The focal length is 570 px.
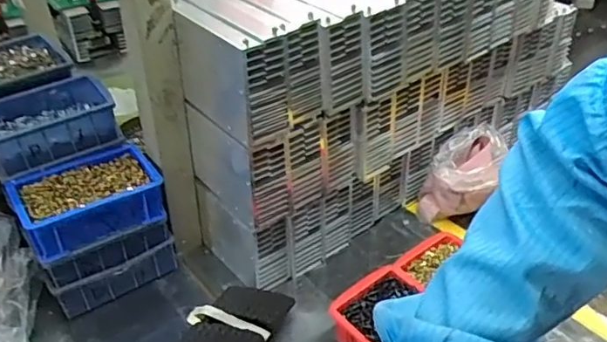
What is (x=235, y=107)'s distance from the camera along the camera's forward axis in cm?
54.5

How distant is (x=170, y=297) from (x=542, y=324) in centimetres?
44.2

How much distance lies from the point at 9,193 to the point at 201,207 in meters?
0.213

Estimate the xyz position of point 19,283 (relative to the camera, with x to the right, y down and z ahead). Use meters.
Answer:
(-0.317, 0.126, 0.638)

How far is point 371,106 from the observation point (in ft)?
2.062

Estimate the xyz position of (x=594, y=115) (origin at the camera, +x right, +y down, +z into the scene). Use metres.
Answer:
(0.177, -0.034, 0.339)

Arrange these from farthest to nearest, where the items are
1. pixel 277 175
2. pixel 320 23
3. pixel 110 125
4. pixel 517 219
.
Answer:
pixel 110 125
pixel 277 175
pixel 320 23
pixel 517 219

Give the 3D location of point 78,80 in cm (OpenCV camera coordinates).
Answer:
(-27.8, -11.1, 70.6)

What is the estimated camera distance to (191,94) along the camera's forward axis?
0.619m

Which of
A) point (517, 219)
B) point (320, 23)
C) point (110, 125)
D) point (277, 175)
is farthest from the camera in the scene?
point (110, 125)

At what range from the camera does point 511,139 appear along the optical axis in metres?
0.906

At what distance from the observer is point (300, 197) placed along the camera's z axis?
63.9cm

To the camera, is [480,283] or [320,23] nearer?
[480,283]

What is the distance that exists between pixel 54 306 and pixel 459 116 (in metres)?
0.575

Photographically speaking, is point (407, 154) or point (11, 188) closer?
point (11, 188)

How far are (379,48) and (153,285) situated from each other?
0.391 meters

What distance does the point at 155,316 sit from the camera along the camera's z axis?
664 millimetres

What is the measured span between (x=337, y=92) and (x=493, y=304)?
0.294 m

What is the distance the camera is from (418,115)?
2.324 feet

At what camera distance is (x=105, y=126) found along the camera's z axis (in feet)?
2.194

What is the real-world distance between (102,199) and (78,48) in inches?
28.25

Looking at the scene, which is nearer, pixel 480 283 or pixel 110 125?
pixel 480 283

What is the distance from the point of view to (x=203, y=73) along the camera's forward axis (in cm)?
57.8
